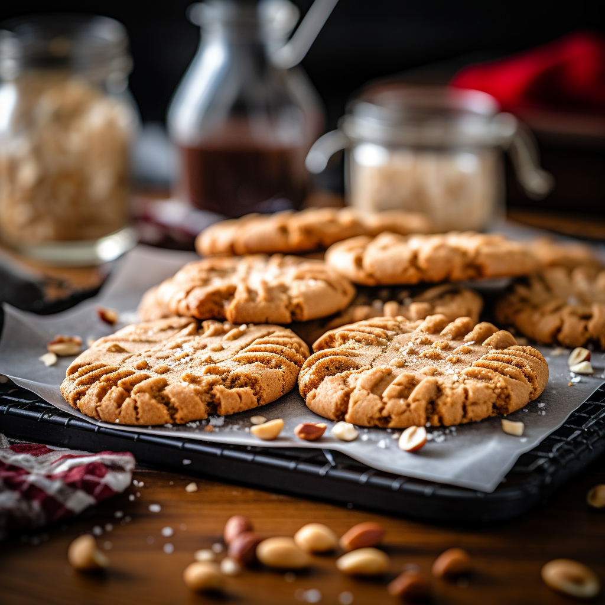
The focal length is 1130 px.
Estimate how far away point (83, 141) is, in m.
0.507
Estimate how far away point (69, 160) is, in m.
0.505
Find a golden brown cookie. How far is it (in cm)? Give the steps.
Location: (420, 373)
Edges: (298, 377), (547, 370)
Size in the image = sqrt((547 - 298)^2 + (377 - 370)^2) = 249 px
Actual size: about 7.7 cm
Distance from the camera = focal length * actual size / size in the image = 1130 * 7.7 / 249 = 34.9 cm
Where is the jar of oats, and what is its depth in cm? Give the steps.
Location: (431, 153)
Edges: (317, 140), (549, 175)
Size in the image = sqrt((549 - 317)^2 + (175 - 140)^2) = 235 px
Actual size: about 11.1 cm
Distance from the camera = focal length * actual size / size in the image = 1130 * 11.1 / 235 = 53.4 cm
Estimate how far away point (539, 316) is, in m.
0.409
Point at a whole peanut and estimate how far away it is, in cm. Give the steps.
Location: (363, 562)
Edges: (336, 563), (388, 560)
Size in the image = sqrt((388 - 336)^2 + (563 - 560)^2) = 52 px
Actual size: about 1.3 cm
Distance from the camera = focal length * actual size / size in the image = 1130 * 1.3 / 52 = 28.2 cm
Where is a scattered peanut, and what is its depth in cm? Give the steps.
Location: (571, 578)
Edges: (542, 568), (600, 589)
Size in the image = sqrt((600 - 542)^2 + (589 - 568)^2) = 62 px
Actual size: about 1.5 cm
Distance from the camera = focal length * actual size / size in the image = 1130 * 1.5 / 62 = 27.3 cm
